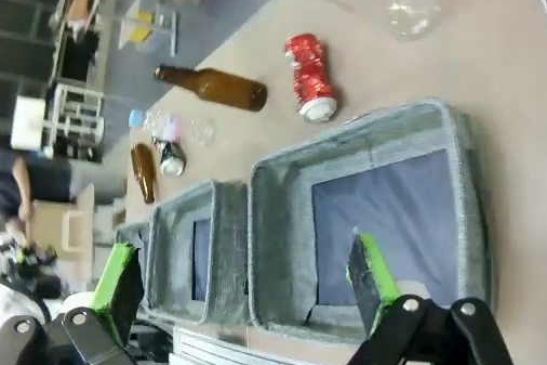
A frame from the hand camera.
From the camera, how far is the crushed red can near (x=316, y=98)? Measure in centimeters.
49.5
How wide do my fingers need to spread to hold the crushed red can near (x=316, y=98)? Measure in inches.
1.8
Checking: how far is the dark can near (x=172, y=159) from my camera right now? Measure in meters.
0.890
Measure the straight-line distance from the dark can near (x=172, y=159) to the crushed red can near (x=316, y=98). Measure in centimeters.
47.6
